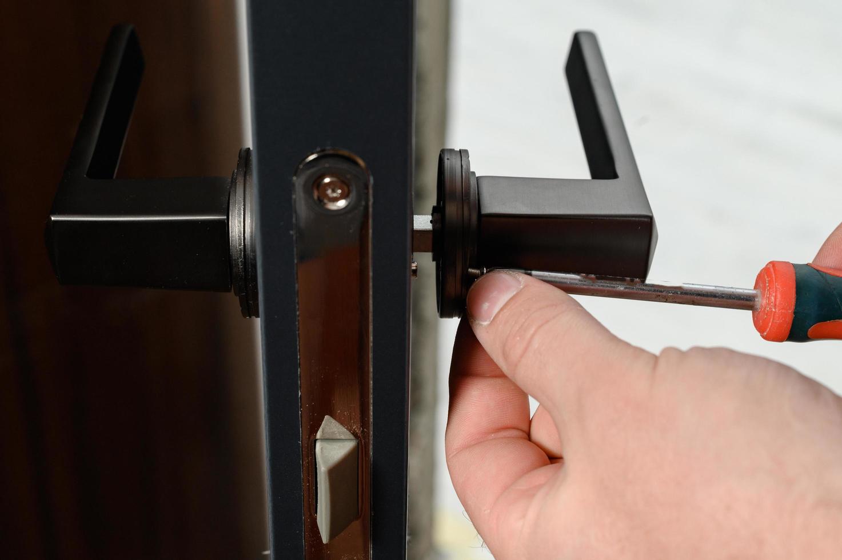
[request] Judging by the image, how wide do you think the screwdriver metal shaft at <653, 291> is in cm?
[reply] 0.5 cm
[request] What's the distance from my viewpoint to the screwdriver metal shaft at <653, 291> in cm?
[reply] 34.2 cm
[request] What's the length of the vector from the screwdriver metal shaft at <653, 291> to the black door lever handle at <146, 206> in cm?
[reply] 15.4 cm
